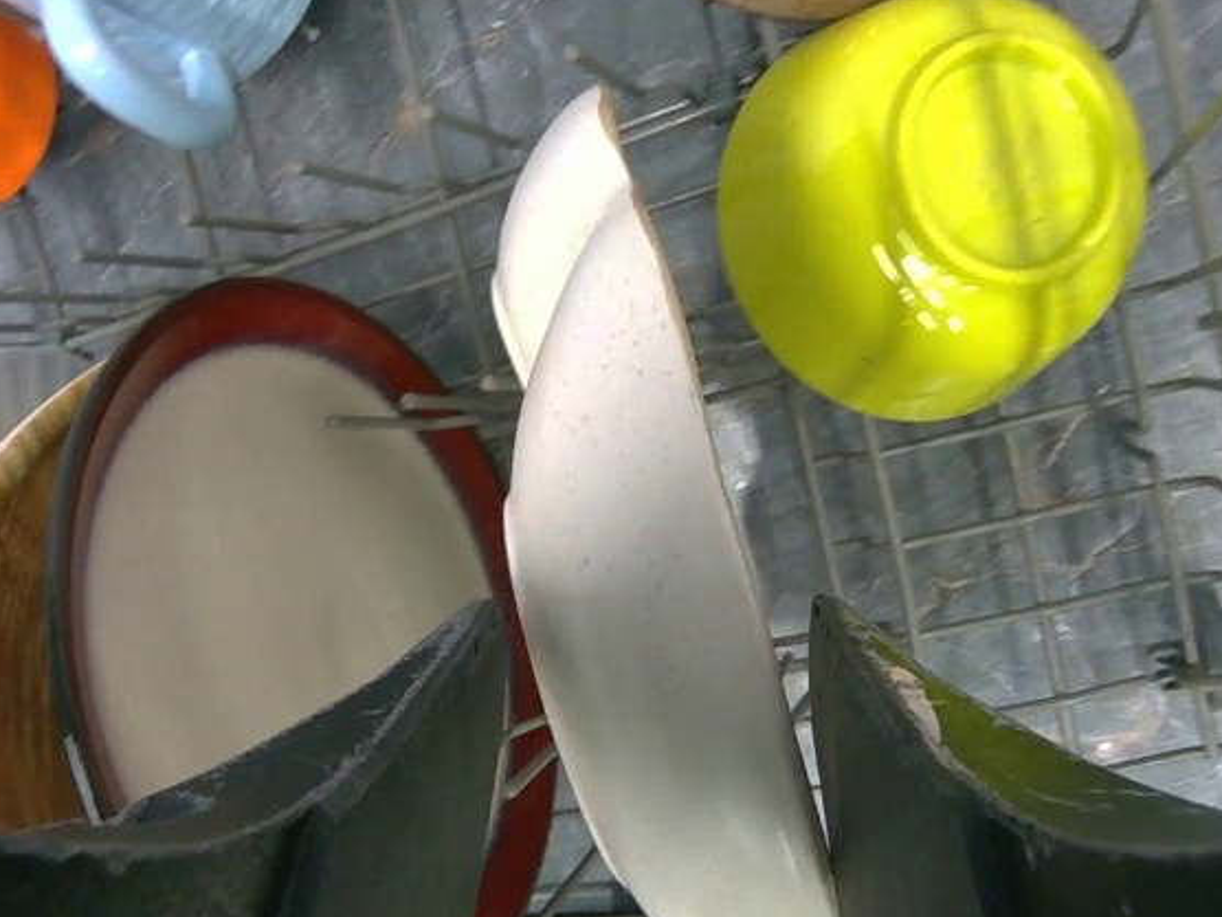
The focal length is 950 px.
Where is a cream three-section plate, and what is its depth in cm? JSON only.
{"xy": [627, 555], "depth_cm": 13.2}
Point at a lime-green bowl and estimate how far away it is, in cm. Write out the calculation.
Position in the image: (932, 161)
Edge pixels: (752, 320), (1116, 77)
Apparent span = √((1116 - 752)² + (320 - 77)²) = 438 px
Real span ≈ 10.3 cm
Depth = focal length · real span / apparent span = 950 · 10.3 / 438 = 22.3 cm
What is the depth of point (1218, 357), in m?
0.306
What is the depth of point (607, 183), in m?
0.140
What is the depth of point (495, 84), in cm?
36.6
